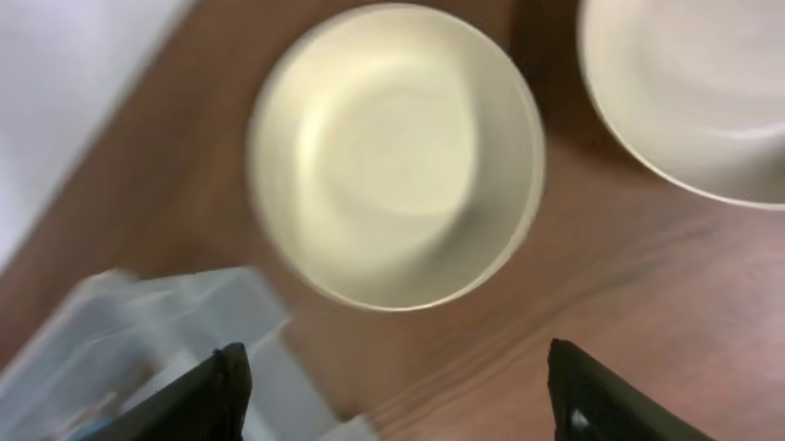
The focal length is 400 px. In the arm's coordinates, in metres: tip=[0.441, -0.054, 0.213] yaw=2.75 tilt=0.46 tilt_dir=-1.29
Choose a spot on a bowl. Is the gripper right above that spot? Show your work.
Bowl: at (396, 154)
Going straight down, the gripper lands at: (475, 245)
Gap right in the picture ≈ -0.064 m
Gap up in the picture ≈ 0.070 m
Picture right, in the arm's axes = (cos(yaw), sin(yaw)) = (cos(2.75), sin(2.75)) = (-0.924, 0.382)
Picture up, in the arm's axes = (-sin(yaw), cos(yaw)) = (-0.382, -0.924)
Move = gap right × picture right + gap up × picture up = -0.064 × (-0.924, 0.382) + 0.070 × (-0.382, -0.924) = (0.032, -0.089) m
Goal = tip + move = (0.441, -0.054) + (0.032, -0.089) = (0.473, -0.143) m
Distance to move = √(0.032² + (-0.089)²) = 0.095 m
Lined up (within 0.02 m)? 0.095 ≥ 0.02, so no
